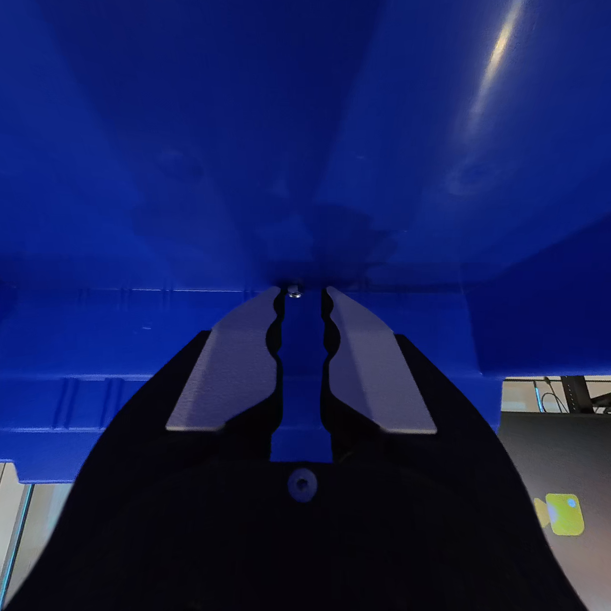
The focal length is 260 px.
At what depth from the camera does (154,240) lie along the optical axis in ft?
0.320

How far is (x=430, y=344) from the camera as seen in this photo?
148 mm

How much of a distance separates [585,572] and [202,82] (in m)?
1.682

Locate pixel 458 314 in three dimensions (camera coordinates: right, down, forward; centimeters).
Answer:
(9.0, 0.6, 15.2)

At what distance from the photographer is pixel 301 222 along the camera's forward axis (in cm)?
8.7

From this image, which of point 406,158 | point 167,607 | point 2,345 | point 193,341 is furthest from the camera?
point 2,345

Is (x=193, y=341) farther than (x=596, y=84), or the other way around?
(x=193, y=341)

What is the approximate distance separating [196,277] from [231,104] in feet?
0.303

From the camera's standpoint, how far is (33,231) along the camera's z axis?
0.303 feet

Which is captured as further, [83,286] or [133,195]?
[83,286]

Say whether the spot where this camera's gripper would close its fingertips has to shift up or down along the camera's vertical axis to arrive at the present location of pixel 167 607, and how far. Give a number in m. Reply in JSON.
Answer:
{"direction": "down", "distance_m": 0.050}

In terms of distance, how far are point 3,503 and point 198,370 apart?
3464mm

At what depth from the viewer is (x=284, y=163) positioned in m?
0.063

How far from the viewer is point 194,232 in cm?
9.2

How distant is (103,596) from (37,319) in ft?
0.526

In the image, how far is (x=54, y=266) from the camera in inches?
4.69

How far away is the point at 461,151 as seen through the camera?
0.060m

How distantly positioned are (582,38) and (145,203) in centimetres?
9.9

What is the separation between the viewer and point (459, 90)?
47 millimetres

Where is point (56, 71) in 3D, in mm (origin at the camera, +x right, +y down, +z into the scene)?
(-43, -41, 45)

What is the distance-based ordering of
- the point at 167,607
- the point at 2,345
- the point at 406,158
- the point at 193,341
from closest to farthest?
1. the point at 167,607
2. the point at 406,158
3. the point at 193,341
4. the point at 2,345

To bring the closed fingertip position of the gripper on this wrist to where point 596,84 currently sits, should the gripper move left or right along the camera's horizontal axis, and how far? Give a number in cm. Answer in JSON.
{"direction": "right", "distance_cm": 5.3}

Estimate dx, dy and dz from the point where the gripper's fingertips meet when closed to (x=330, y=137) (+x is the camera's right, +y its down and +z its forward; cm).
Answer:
(0.7, -2.9, -8.8)

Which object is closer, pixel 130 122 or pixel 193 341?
pixel 130 122

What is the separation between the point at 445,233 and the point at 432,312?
0.233 ft

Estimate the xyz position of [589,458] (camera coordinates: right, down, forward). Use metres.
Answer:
(1.141, 0.616, 1.031)

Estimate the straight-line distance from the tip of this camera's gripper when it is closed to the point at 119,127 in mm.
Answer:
102
